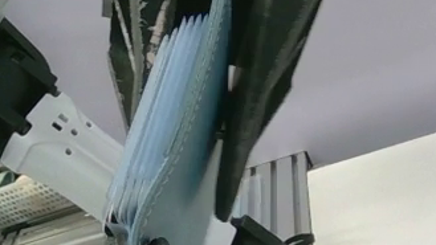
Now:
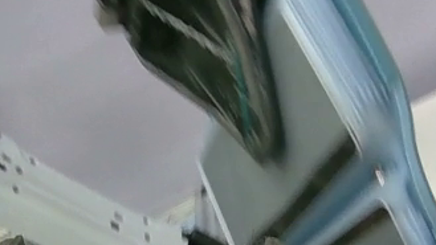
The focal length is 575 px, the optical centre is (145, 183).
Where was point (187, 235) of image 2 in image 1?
[236, 220]
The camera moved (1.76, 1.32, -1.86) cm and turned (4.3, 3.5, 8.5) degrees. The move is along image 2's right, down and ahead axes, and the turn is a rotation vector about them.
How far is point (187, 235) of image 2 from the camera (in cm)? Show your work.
Match in image 1: (236, 220)
Lens distortion: small
Corrected for the turn = (236, 220) rotated by (-4.3, -3.5, -8.5) degrees = (209, 252)
Disparity in x = 209 - 187 = 22 px
Pixels from centre = 209 - 145 = 64 px
Depth = (focal length × move right - pixels from centre × move ahead) / disparity = (575 × 1.76 - 64 × (-1.86)) / 22 = (1012 - (-119.04)) / 22 = 1131.04 / 22 = 51.4 cm
